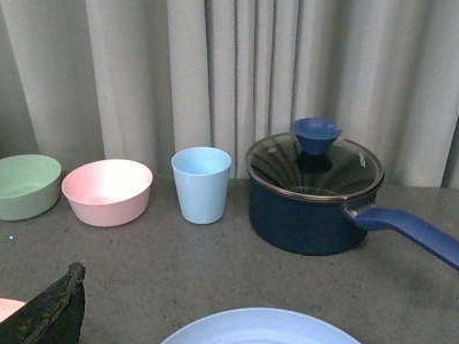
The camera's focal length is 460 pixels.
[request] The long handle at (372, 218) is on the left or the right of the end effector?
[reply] right
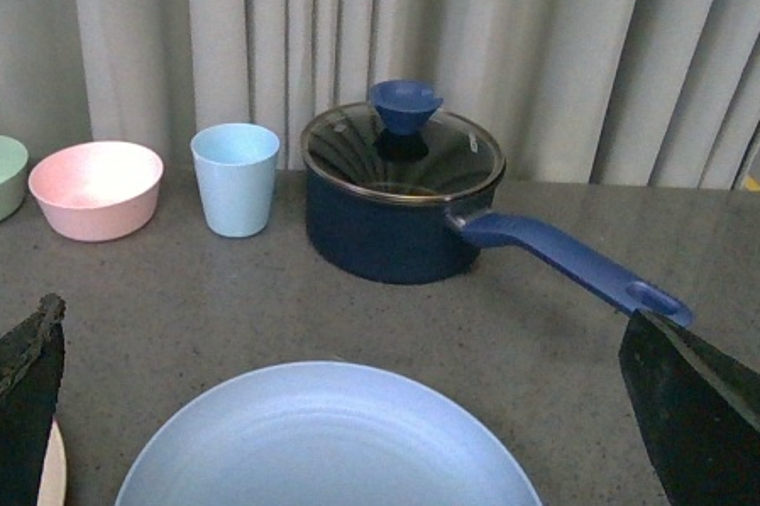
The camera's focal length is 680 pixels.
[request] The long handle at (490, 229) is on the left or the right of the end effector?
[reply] right
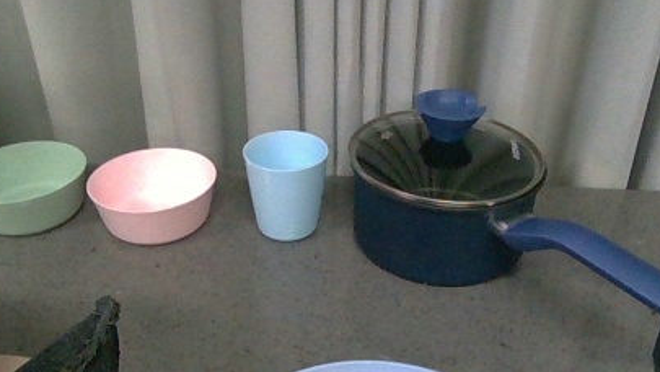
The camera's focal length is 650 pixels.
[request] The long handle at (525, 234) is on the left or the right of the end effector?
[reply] right
